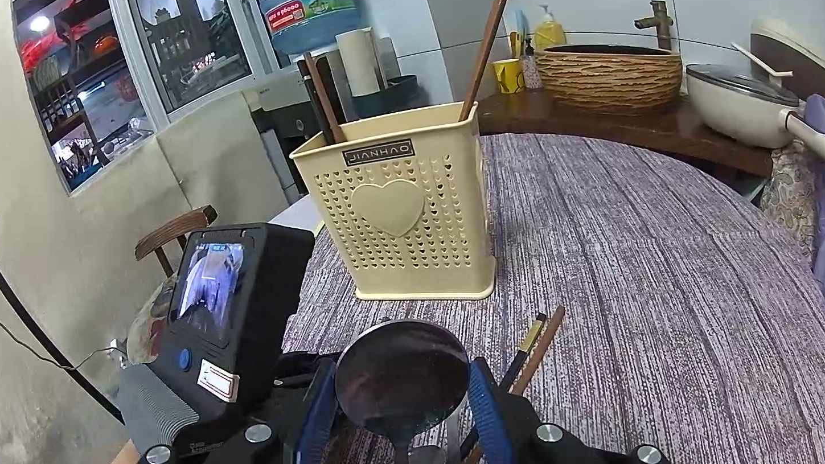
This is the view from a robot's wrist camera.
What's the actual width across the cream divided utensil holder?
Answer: I'd estimate 13.3 cm.
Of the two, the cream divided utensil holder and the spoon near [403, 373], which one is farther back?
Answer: The cream divided utensil holder, by depth.
